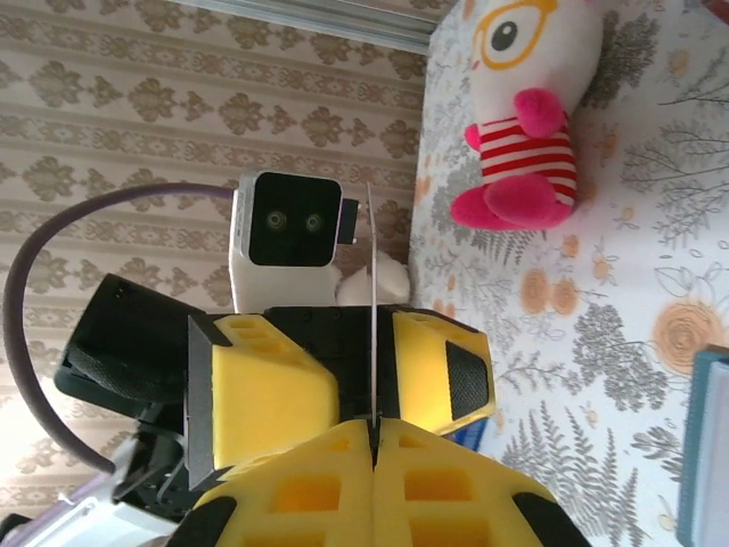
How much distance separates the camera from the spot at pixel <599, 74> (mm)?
329 mm.

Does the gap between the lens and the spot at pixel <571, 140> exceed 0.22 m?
Yes.

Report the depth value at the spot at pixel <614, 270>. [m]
0.301 m.

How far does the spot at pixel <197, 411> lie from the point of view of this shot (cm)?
13.9 cm.

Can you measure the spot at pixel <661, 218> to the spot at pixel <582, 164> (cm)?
9.0 cm.

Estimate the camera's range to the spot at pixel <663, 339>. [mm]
259 mm.

